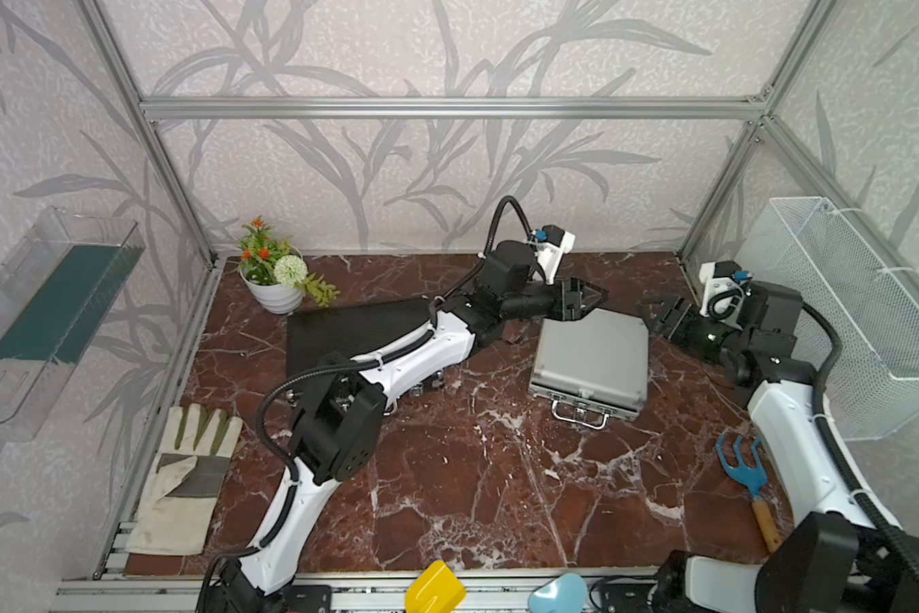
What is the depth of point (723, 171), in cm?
107.3
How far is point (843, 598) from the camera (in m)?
0.425
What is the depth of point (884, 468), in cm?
73.9
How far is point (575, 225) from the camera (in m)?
1.232
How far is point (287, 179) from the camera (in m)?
1.108
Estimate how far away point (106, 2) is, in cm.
82.7
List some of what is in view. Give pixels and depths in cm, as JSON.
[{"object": "yellow toy shovel", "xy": [431, 599], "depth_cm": 76.2}, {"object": "potted plant white pot", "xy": [275, 272], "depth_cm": 99.4}]
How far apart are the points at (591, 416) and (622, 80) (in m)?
0.635
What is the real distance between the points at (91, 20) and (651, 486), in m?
1.221
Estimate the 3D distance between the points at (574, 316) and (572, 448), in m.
0.298
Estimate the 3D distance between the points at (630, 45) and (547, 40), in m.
0.149
